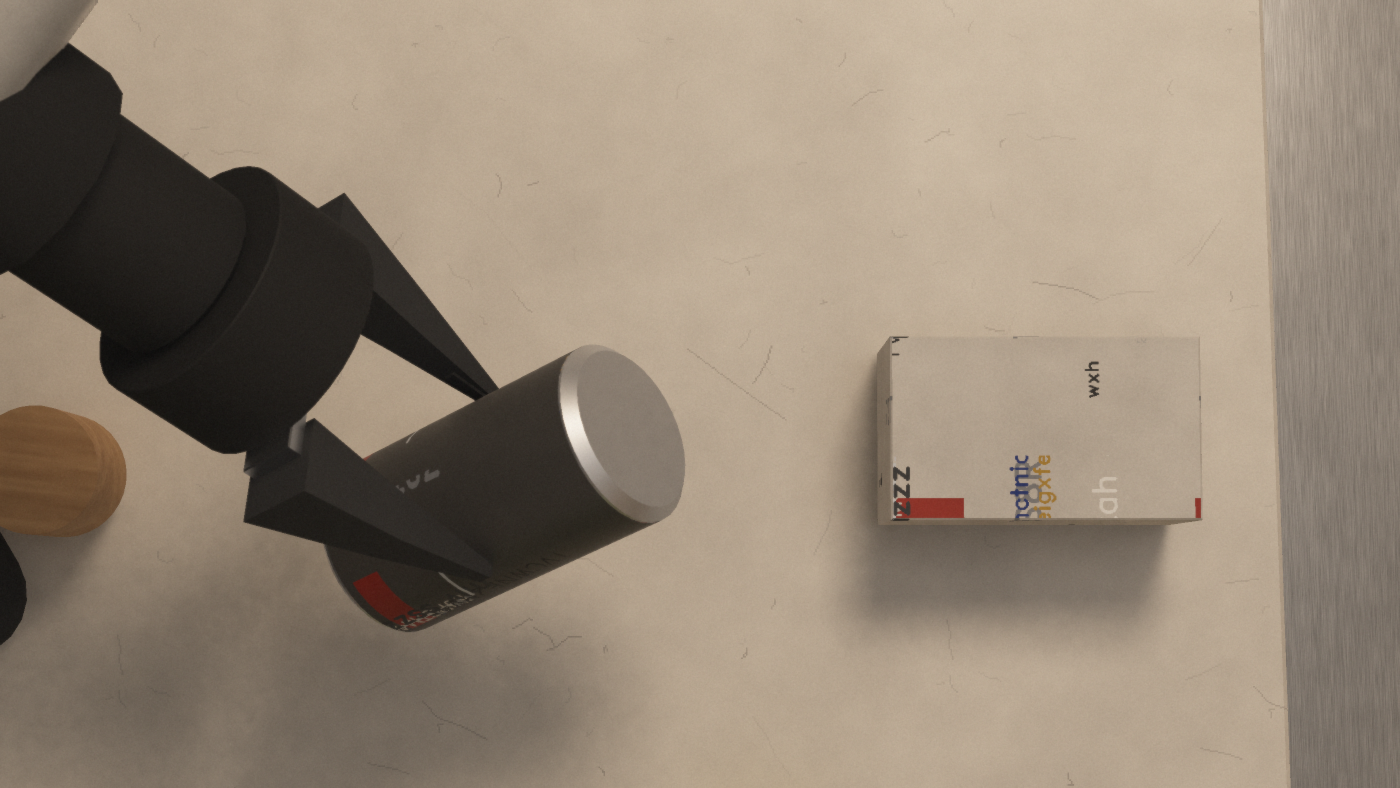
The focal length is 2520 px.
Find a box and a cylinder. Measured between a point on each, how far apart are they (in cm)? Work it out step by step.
Box: at (1039, 430), depth ≈ 96.6 cm
Cylinder: at (57, 472), depth ≈ 98.9 cm
Gap in the image plane ≈ 38.3 cm
Depth gap = 98.9 - 96.6 = 2.3 cm
Distance = √(gap in the image plane² + depth gap²) = √(38.3² + 2.3²) = 38.4 cm
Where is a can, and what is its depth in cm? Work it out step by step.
Location: (525, 483)
Edge pixels: (335, 576), (669, 409)
Size in pixels = √((669 - 335)² + (576 - 409)²) = 373 px
True size ≈ 13.3 cm
Distance from the camera = focal length × true size / size in pixels = 2520 × 13.3 / 373 = 89.9 cm
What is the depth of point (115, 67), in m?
1.052
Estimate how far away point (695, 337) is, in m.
1.043
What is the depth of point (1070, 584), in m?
1.035
